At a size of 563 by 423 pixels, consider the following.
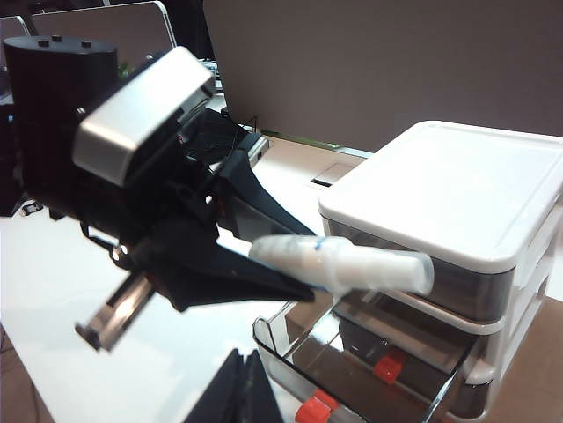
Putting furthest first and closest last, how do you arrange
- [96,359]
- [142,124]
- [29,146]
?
1. [96,359]
2. [29,146]
3. [142,124]

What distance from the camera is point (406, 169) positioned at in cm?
30.6

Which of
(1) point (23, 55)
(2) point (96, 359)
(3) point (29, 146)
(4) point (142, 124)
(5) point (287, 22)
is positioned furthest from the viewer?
(5) point (287, 22)

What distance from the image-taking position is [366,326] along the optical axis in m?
0.322

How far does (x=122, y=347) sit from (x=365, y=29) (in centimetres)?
64.0

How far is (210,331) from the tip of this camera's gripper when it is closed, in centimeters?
46.8

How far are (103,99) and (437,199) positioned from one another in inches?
8.15

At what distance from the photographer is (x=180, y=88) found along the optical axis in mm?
186

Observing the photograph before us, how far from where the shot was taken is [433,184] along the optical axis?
0.284 metres

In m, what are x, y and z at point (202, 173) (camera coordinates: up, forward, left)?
(0.023, 0.246, 0.052)

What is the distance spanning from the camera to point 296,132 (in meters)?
0.981

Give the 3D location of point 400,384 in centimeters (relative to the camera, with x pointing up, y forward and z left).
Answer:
(-14.0, 32.4, -9.2)

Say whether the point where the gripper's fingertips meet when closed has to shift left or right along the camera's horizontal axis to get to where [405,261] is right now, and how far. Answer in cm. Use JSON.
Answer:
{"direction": "right", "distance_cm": 6.2}

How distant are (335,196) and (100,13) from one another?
143.6 cm

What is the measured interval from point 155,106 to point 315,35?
0.693m

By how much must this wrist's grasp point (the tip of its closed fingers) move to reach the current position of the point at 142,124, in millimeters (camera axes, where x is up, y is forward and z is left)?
(73, 74, 52)

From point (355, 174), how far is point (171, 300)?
165 mm

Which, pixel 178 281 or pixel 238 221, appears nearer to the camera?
pixel 178 281

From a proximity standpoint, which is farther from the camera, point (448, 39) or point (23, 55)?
point (448, 39)

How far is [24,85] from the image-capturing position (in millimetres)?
216

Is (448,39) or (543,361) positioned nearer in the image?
(543,361)

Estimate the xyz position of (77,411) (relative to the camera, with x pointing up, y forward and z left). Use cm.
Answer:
(-23.4, 46.7, 24.3)

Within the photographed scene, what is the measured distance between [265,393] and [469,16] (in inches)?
25.69

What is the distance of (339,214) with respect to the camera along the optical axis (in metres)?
0.275

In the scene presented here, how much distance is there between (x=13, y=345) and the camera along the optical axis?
0.574 metres

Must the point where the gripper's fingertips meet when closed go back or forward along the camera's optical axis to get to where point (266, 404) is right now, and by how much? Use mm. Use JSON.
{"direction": "back", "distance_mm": 18}

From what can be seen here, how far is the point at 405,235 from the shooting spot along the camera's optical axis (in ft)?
0.793
